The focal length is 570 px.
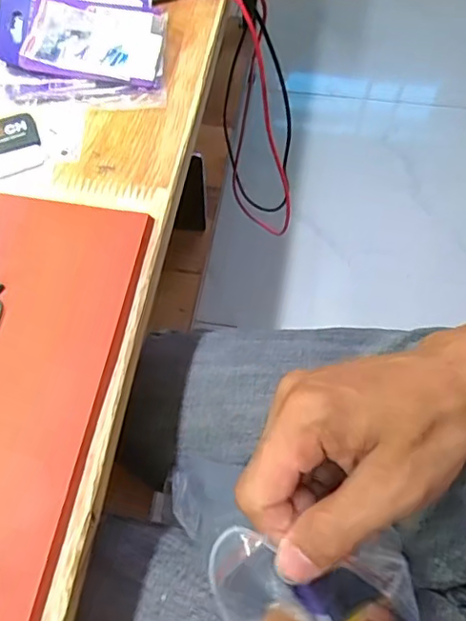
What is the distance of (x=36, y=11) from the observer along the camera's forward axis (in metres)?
0.341

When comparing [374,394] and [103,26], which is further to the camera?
[103,26]

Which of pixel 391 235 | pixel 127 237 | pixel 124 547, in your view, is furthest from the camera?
pixel 391 235

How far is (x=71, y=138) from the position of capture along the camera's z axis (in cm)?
32.3

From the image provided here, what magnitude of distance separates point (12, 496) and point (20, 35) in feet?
0.881

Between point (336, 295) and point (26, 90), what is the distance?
1071 mm

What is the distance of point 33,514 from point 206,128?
968mm

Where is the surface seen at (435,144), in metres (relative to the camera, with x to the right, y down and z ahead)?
(0.453, -0.374, 1.264)

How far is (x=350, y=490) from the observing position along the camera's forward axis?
23.4 cm

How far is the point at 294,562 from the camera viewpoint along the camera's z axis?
0.244 meters

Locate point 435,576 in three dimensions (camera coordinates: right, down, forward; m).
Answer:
(0.137, 0.178, 0.401)

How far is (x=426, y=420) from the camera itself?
0.238 metres

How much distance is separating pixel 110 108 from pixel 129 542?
266mm

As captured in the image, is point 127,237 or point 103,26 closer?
point 127,237

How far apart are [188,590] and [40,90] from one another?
30.7 centimetres

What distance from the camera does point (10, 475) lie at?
237mm

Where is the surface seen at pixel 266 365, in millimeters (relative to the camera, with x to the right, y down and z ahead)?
(23, 37, 394)

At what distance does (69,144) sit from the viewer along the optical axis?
0.322 meters

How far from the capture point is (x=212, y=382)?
0.393 meters

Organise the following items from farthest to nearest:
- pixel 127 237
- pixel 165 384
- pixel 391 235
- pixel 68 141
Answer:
pixel 391 235
pixel 165 384
pixel 68 141
pixel 127 237

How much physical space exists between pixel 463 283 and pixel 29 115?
115.8 centimetres

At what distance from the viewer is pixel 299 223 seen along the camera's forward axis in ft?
4.024

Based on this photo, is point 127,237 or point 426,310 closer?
point 127,237
